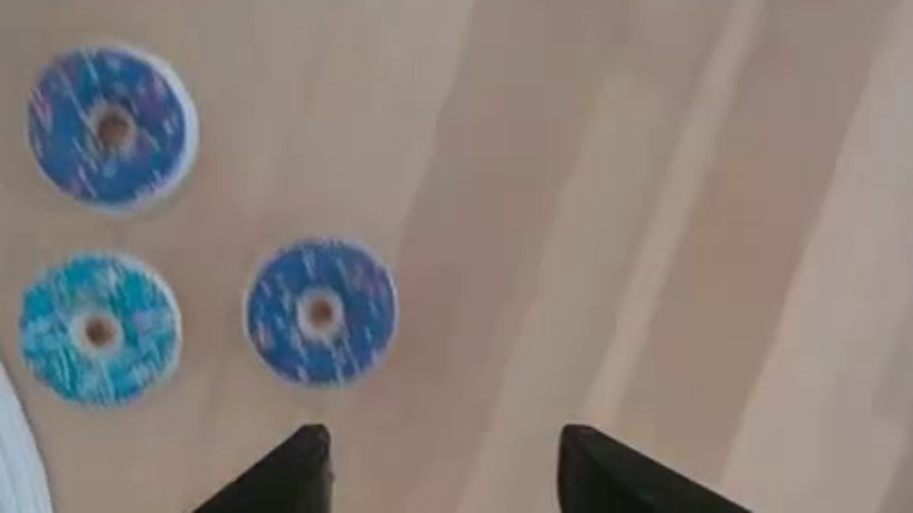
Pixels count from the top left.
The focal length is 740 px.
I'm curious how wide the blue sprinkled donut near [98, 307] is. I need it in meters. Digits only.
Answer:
0.047
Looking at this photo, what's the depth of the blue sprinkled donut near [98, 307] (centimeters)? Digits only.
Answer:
22.5
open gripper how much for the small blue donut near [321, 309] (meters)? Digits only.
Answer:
0.048
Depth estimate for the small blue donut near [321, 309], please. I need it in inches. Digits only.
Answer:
9.3
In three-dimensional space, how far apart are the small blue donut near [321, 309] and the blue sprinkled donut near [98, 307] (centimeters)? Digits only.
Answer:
6.9
